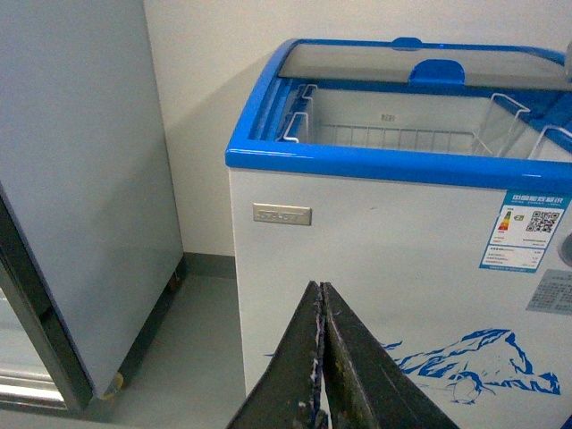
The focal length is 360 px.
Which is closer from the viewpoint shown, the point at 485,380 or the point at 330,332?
the point at 330,332

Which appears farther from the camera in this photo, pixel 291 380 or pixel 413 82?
pixel 413 82

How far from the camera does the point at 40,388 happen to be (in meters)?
0.771

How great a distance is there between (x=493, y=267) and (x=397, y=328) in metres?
0.152

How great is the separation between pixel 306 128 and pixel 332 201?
247 mm

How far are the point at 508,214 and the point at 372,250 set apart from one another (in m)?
0.154

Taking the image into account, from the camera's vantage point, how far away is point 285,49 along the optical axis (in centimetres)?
67.6

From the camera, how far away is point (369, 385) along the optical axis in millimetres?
64

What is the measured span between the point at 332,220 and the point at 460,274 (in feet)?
0.573

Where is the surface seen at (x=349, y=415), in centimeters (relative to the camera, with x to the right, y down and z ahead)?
(1.3, 3.9, 7.1)

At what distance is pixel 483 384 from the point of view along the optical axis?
54.2cm

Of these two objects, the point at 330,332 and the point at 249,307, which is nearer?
the point at 330,332

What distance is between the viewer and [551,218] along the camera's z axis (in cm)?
38.6

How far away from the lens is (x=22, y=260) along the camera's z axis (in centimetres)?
57.3

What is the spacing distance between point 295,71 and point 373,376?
58.7cm

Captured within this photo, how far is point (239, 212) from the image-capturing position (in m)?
0.441

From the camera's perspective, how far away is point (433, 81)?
53.2cm

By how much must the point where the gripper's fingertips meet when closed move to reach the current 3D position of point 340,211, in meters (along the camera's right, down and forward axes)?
(0.056, -0.031, 0.316)

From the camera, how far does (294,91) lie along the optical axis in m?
0.650

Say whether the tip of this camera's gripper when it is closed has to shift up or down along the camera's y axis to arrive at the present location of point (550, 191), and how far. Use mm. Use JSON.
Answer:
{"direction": "up", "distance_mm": 51}

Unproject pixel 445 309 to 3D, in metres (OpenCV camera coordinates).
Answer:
(0.212, 0.120, 0.471)

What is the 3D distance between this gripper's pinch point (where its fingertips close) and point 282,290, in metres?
0.402

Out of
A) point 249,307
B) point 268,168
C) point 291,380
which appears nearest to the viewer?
point 291,380

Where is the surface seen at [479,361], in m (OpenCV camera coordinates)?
(0.283, 0.207, 0.516)

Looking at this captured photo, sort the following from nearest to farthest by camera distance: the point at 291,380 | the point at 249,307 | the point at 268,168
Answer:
the point at 291,380 → the point at 268,168 → the point at 249,307

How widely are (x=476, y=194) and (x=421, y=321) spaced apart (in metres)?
0.198

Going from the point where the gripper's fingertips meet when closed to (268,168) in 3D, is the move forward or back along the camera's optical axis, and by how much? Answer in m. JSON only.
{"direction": "forward", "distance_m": 0.301}
